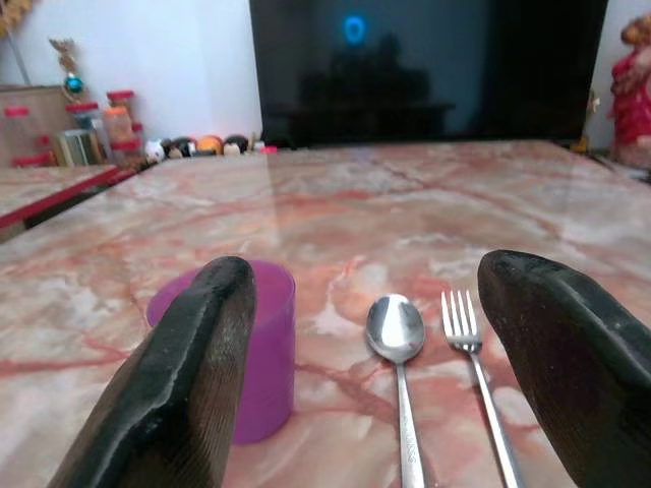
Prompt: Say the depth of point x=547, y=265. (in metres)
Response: 0.082 metres, roughly.

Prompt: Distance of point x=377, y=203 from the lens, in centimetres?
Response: Roughly 54.2 centimetres from the viewpoint.

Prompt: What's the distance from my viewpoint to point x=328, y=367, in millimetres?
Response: The camera is 257 millimetres from point x=328, y=367.

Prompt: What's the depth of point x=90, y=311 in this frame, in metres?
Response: 0.340 metres, roughly.

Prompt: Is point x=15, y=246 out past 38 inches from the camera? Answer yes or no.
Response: No

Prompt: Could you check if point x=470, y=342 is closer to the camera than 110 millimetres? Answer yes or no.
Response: No

